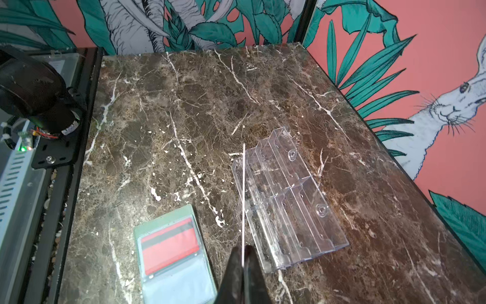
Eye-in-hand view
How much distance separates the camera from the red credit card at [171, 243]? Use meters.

0.289 meters.

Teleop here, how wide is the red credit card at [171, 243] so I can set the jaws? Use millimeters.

55 millimeters.

